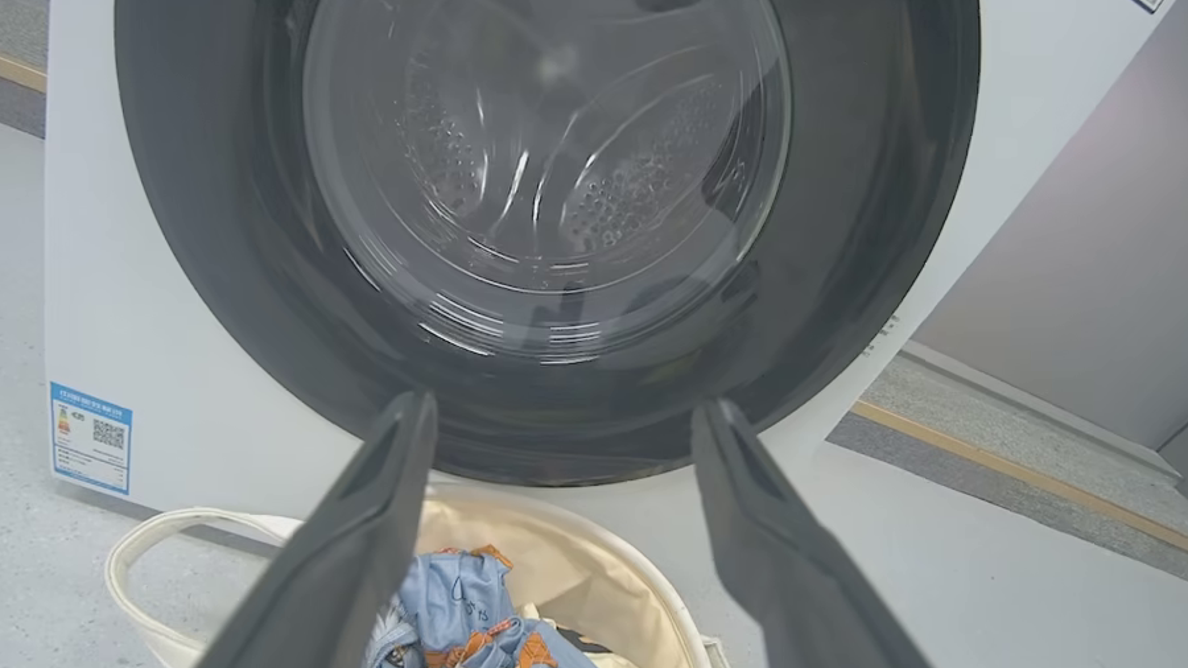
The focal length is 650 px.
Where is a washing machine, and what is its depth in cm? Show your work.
Location: (555, 151)
Edges: (46, 197), (1021, 197)
Size in the image = 1021 - 46 = 975 px
True size: about 62.6 cm
Depth = focal length * true size / size in the image = 650 * 62.6 / 975 = 41.7 cm
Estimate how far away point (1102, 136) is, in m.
1.255
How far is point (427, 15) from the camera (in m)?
0.372
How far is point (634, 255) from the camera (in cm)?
45.2
